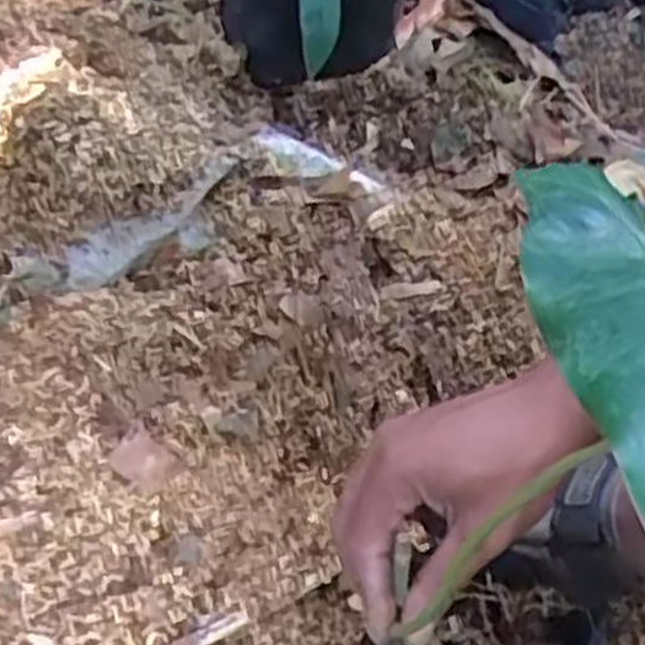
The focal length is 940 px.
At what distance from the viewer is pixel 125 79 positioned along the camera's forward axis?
26.08 inches

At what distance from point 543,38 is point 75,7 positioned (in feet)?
1.37

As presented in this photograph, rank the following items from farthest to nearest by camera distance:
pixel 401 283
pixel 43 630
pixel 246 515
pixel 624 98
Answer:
pixel 624 98
pixel 401 283
pixel 246 515
pixel 43 630

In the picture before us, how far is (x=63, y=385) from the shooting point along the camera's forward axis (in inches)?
24.63

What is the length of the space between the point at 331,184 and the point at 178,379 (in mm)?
185

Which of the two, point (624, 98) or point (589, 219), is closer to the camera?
point (589, 219)

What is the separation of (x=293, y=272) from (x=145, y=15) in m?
0.27

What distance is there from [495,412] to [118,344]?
282 mm

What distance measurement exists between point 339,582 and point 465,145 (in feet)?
1.29

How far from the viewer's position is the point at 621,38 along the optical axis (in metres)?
0.94

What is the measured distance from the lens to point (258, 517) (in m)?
0.61

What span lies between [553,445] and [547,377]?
1.48 inches

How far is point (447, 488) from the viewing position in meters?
0.45

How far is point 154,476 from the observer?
61.7 centimetres

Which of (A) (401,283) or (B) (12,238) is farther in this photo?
(A) (401,283)

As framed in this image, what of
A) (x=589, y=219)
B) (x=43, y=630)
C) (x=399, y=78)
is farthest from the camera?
(x=399, y=78)

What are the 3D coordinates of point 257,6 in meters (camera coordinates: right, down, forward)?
(-0.052, -0.255, 0.760)

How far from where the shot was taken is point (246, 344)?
66.7 cm

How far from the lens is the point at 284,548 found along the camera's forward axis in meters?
0.59

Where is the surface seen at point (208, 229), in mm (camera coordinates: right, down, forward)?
(-82, -67, 683)

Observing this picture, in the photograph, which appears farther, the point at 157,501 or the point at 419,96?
the point at 419,96

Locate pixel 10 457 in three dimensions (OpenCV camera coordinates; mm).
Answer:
(-191, 83, 592)

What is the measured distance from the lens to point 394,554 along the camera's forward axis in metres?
0.45
